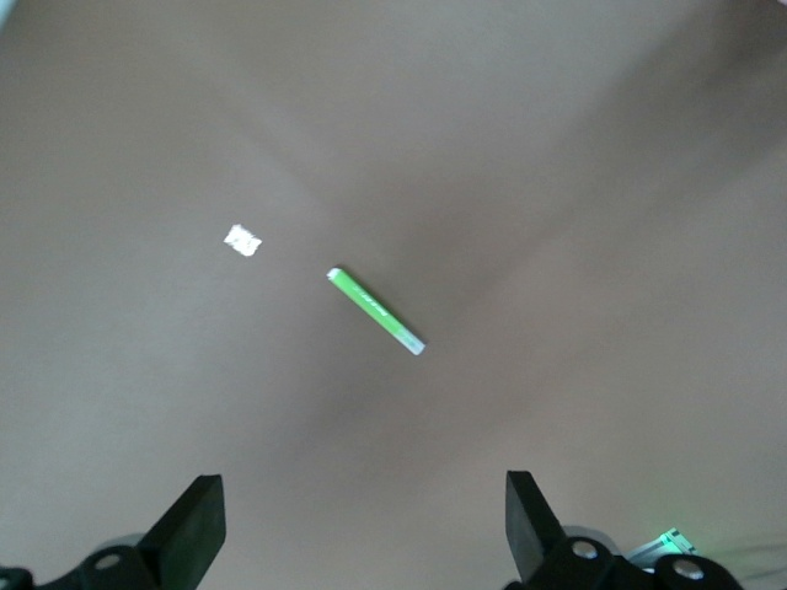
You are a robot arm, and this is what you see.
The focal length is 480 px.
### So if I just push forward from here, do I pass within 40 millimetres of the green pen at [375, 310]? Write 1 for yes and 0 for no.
1

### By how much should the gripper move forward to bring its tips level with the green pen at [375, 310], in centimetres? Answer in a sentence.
Along where the gripper points, the separation between its tips and the green pen at [375, 310] is 35.4 centimetres.

